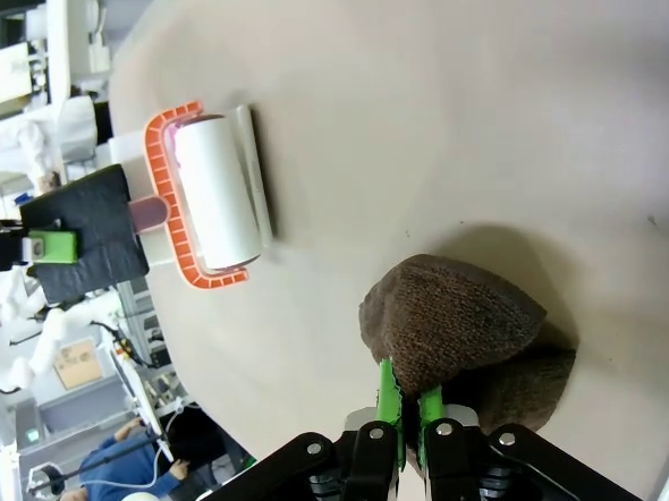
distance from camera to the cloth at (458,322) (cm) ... 13.2
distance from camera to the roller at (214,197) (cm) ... 25.3
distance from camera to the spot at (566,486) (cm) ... 6.9
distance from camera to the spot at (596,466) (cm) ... 15.4
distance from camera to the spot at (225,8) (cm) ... 27.6
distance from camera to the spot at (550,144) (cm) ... 14.4
